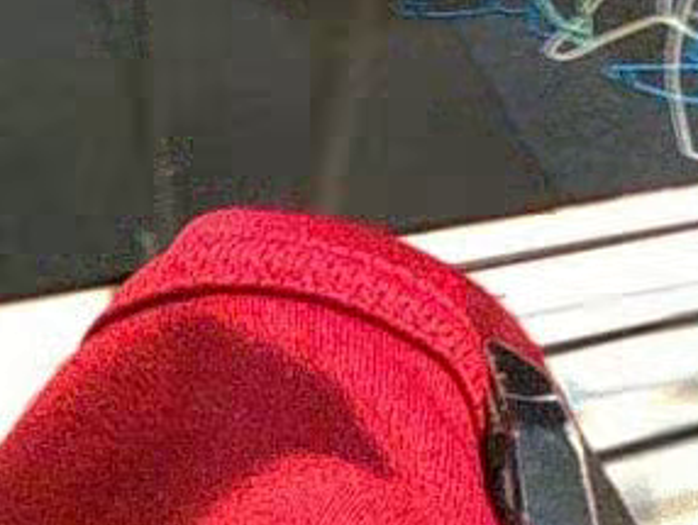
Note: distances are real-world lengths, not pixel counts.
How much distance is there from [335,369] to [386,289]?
0.01 meters

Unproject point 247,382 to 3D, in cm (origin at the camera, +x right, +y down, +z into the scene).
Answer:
(-0.8, 1.0, 8.3)

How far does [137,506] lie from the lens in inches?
3.43

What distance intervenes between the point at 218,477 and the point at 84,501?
0.02 metres

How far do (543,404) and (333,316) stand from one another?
0.02 metres

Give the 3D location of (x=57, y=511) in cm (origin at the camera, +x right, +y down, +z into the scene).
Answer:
(-2.7, 2.3, 9.4)

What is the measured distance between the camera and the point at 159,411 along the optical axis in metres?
0.09

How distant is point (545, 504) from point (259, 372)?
2.6cm

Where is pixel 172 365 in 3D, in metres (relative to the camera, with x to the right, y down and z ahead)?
(-0.015, 0.009, 0.086)

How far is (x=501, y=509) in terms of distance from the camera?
7.7 centimetres

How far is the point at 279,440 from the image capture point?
8.1cm

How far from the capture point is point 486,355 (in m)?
0.09

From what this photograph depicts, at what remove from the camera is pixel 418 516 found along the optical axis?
0.240ft

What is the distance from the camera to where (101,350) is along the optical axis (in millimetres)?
92

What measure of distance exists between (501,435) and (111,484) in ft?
0.12

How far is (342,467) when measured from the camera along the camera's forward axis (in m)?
0.08

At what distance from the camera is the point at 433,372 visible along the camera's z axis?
8.6 centimetres
